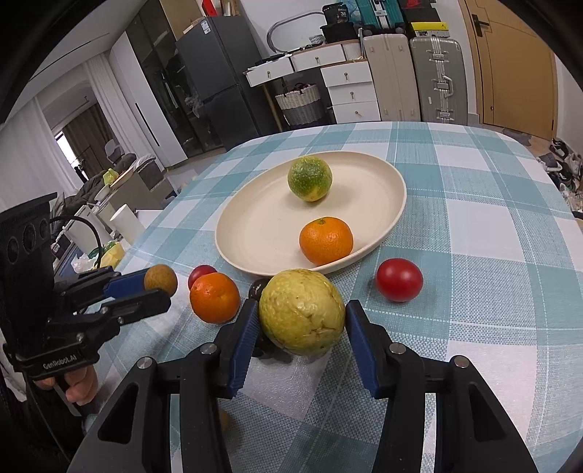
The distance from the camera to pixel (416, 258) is 159 mm.
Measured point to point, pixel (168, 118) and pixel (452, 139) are 2989 mm apart.
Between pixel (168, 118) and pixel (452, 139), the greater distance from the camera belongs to pixel (168, 118).
